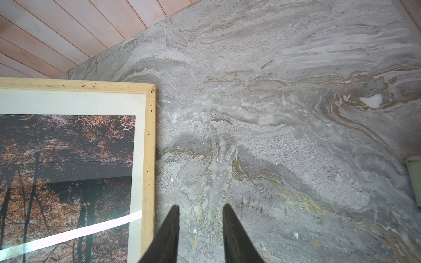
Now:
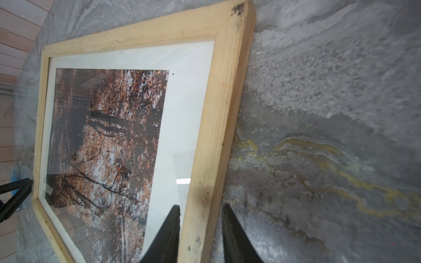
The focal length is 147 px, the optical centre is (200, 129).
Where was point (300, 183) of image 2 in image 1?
[266, 192]
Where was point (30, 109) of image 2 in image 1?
hidden
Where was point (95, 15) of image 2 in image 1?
[145, 78]
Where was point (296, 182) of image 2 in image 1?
[265, 191]
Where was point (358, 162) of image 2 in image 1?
[286, 183]
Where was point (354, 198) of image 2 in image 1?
[285, 197]
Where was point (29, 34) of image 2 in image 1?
[63, 65]
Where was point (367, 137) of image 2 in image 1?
[289, 173]
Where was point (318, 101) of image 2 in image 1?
[273, 157]
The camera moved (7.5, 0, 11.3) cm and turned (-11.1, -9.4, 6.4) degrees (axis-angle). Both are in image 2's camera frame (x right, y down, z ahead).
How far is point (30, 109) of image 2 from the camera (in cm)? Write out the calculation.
Match in image 1: hidden, so can't triangulate
Estimated depth ≈ 43.4 cm
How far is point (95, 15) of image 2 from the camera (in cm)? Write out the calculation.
Match in image 1: (145, 78)
Lens distortion: small, but non-square pixels can throw off triangulation
Estimated depth ≈ 23.0 cm
